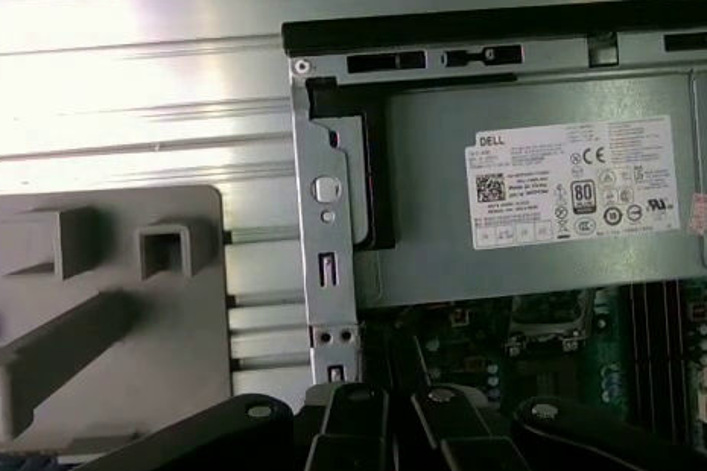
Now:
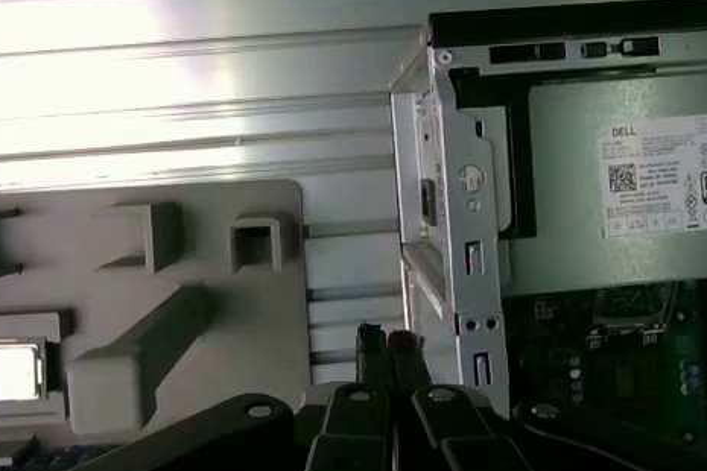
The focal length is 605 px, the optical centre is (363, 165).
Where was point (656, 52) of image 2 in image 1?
[518, 60]
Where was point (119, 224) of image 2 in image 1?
[35, 229]
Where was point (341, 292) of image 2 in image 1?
[263, 298]
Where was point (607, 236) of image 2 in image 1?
[475, 246]
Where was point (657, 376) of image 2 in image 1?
[578, 383]
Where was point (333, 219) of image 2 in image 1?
[257, 225]
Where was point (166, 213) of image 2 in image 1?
[79, 219]
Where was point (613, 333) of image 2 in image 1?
[531, 340]
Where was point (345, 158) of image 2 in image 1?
[266, 164]
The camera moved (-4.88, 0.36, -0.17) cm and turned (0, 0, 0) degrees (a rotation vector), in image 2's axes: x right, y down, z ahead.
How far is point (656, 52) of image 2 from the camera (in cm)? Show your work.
Match in image 1: (518, 60)
Lens distortion: small
With the camera's turn undone = (518, 60) rotated by (0, 0, 0) degrees = (518, 60)
Parallax in x = 518 − 656 = -138 px
Pixels from centre = 518 − 363 = 155 px
Depth = (focal length × move right − pixels from centre × move ahead) / parallax = (605 × (-4.88) − 155 × (-0.17)) / (-138) = (-2952.4 − (-26.35)) / (-138) = -2926.05 / (-138) = 21.2 cm
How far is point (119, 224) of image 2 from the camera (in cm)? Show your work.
Match in image 1: (35, 229)
Lens distortion: small
With the camera's turn undone = (35, 229) rotated by (0, 0, 0) degrees = (35, 229)
Parallax in x = 35 − 119 = -84 px
Pixels from centre = 35 − 363 = -328 px
Depth = (focal length × move right − pixels from centre × move ahead) / parallax = (605 × (-4.88) − (-328) × (-0.17)) / (-84) = (-2952.4 − 55.76) / (-84) = -3008.16 / (-84) = 35.8 cm
